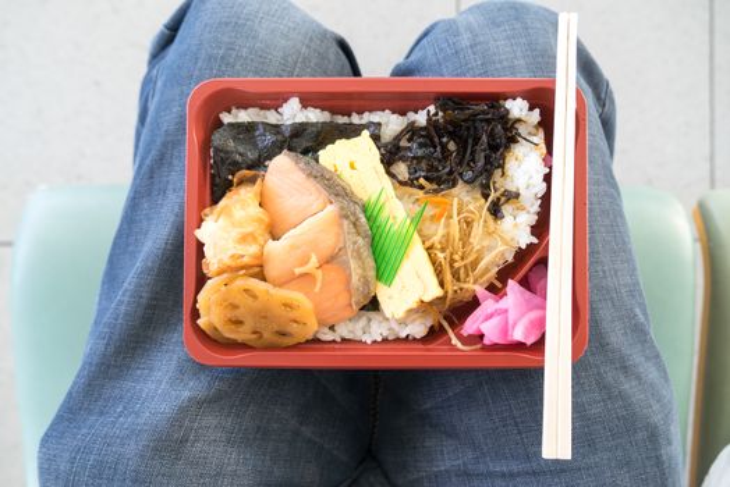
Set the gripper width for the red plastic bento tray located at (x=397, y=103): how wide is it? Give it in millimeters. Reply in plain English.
The width of the red plastic bento tray located at (x=397, y=103) is 193 mm.
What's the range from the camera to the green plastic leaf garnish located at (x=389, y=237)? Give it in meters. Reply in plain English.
The depth of the green plastic leaf garnish located at (x=389, y=237) is 0.481 m.
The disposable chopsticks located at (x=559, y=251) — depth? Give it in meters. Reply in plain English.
In this image, the depth of the disposable chopsticks located at (x=559, y=251) is roughly 0.457 m.
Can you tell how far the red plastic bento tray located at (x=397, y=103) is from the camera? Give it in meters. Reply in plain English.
In camera coordinates, the red plastic bento tray located at (x=397, y=103) has a depth of 0.501 m.
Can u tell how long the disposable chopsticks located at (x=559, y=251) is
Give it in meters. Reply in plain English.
The estimate for the length of the disposable chopsticks located at (x=559, y=251) is 0.197 m.
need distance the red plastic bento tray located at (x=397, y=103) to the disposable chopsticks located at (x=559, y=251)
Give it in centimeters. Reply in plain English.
As the crow flies, the red plastic bento tray located at (x=397, y=103) to the disposable chopsticks located at (x=559, y=251) is 11.0 cm.
